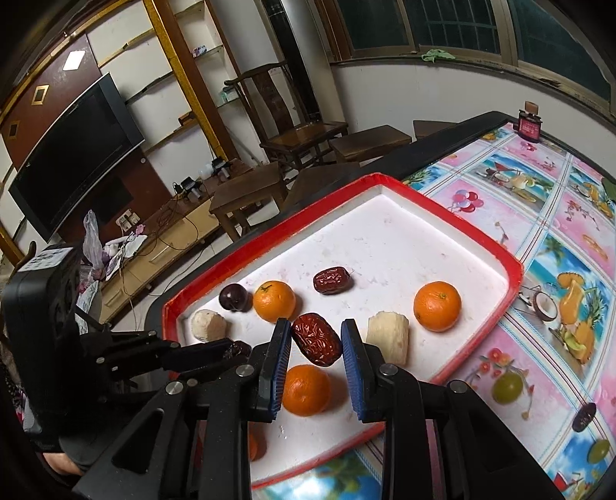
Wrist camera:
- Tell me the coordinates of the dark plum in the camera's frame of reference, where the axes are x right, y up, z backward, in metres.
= -0.077, -0.030, -0.213
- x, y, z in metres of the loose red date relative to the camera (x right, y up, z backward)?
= 0.014, -0.014, -0.199
